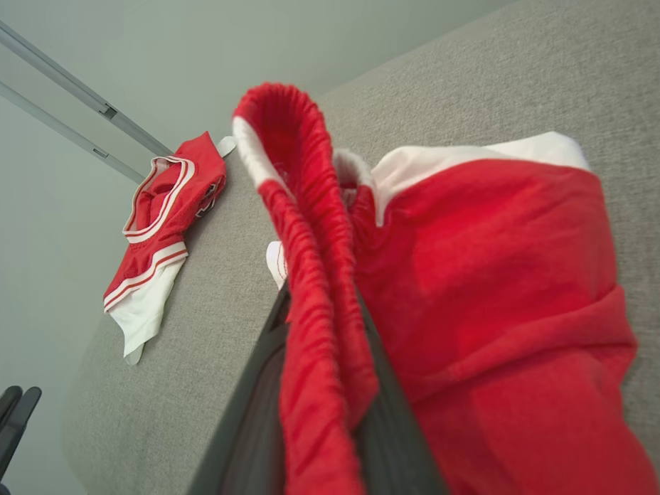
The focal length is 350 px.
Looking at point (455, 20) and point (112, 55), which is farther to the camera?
point (112, 55)

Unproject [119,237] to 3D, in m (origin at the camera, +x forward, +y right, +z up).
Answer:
(0.784, -0.495, 0.024)

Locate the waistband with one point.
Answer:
[306,229]

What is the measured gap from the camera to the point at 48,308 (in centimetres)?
66.9

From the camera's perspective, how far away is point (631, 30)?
0.577 ft

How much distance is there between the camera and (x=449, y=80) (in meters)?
0.243

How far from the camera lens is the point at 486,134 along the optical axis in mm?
195

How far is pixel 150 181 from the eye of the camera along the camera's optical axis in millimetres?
432

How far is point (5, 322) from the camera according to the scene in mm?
618

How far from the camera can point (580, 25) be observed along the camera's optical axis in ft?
0.653

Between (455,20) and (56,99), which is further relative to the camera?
(56,99)

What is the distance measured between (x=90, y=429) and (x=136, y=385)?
0.094 m

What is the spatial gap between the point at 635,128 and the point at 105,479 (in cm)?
42.3

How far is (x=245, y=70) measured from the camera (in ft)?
2.125

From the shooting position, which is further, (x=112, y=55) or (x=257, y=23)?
(x=112, y=55)

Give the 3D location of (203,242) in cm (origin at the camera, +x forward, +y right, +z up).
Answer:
(34.2, -12.7, 0.4)

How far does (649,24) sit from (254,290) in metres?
0.266

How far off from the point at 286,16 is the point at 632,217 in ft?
1.895
